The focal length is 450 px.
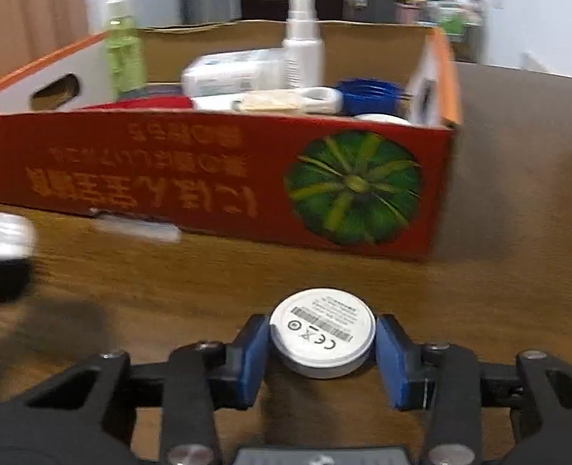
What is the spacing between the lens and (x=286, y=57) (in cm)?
33.0

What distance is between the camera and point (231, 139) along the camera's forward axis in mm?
190

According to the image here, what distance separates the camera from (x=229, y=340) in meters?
0.177

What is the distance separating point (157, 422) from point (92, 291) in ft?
0.279

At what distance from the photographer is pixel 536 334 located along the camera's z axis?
165 mm

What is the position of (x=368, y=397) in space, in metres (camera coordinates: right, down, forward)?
(0.029, 0.060, 0.151)

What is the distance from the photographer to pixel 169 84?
415 millimetres

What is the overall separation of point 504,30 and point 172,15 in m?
2.610

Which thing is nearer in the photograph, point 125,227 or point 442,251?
point 442,251

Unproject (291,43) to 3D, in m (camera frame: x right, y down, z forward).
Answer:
(0.003, -0.146, 0.323)

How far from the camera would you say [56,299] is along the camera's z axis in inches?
7.84

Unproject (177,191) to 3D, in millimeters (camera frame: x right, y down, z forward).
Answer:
(-54, -20, 218)

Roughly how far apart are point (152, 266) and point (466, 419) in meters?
0.177

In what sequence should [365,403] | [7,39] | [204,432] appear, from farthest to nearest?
[7,39], [365,403], [204,432]

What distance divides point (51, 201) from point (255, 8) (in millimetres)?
4750

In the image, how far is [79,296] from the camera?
20.1 cm

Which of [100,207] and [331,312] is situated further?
[100,207]

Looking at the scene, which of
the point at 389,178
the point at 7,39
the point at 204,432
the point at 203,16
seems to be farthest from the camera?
the point at 203,16

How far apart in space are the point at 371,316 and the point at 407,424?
0.042 metres

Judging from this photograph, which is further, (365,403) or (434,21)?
(434,21)

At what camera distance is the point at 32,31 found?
0.433 meters

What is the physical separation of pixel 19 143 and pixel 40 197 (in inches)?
1.54

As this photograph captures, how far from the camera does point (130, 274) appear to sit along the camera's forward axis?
212 millimetres
